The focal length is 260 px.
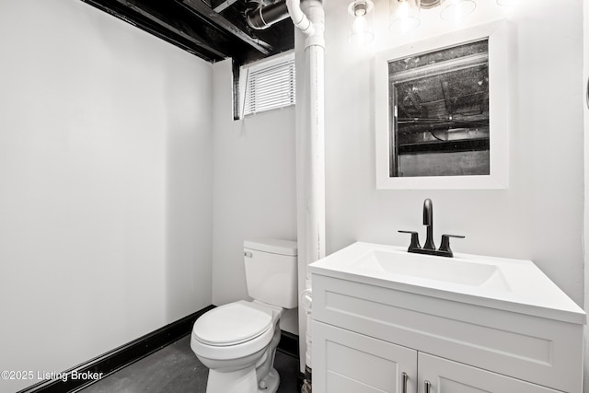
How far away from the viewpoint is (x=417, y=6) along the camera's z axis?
1.27 meters

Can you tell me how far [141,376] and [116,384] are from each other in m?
0.13

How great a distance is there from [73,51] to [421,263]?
2145 mm

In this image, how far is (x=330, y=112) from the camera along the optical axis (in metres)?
1.53

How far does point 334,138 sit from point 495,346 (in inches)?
45.1

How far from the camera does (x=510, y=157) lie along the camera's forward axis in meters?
1.11

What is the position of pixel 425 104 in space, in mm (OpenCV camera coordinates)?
(636, -446, 1276)

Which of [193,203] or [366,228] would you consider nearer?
[366,228]

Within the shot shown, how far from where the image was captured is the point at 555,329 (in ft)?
2.21

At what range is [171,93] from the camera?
198 cm

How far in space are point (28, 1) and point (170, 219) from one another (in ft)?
4.59

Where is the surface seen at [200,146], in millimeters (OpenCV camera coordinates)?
(-784, -413, 2189)

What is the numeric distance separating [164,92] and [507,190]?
216cm

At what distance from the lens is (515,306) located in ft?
2.32

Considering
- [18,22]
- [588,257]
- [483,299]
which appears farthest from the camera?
[18,22]

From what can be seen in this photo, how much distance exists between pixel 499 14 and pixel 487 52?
0.50 feet

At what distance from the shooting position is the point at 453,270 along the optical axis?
1096 mm

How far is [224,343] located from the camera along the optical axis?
49.1 inches

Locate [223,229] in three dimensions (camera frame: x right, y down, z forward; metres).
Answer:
(-0.60, 0.28, 2.23)

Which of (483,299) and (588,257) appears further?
(588,257)

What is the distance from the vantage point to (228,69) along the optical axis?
2.19 m

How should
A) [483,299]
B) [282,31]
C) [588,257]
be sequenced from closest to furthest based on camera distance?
[483,299] < [588,257] < [282,31]
